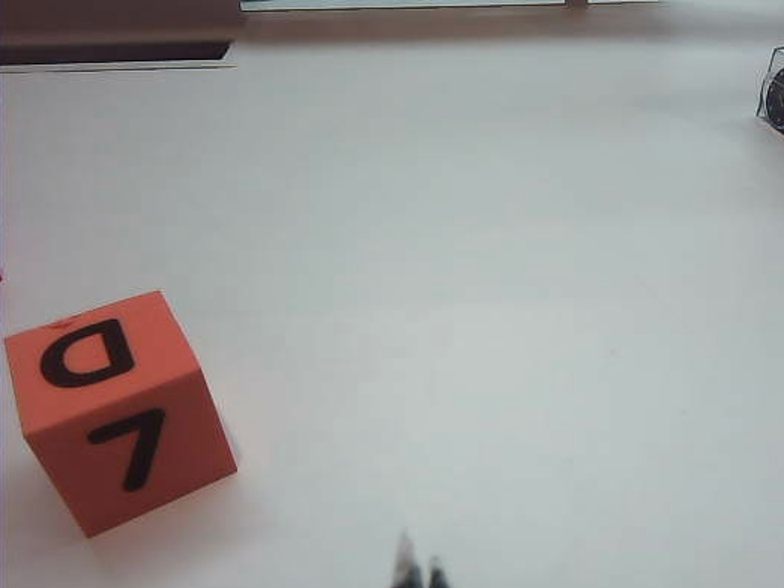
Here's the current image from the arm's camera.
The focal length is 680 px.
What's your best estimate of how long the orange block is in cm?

About 7.0 centimeters

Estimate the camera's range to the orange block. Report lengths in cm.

About 20.6 centimeters

